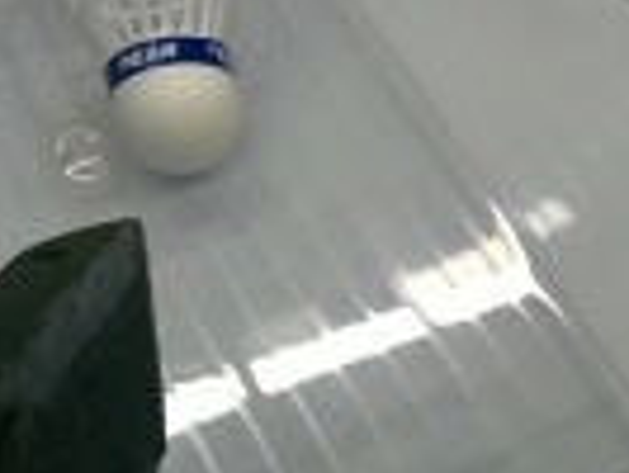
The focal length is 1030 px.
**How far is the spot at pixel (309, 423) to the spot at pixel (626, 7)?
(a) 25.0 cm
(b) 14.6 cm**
(b) 14.6 cm

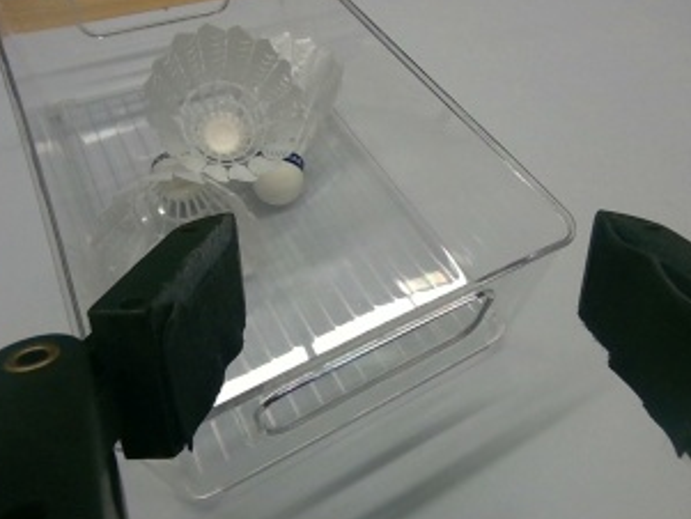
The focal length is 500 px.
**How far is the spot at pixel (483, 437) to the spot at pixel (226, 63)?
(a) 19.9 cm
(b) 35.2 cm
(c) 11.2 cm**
(a) 19.9 cm

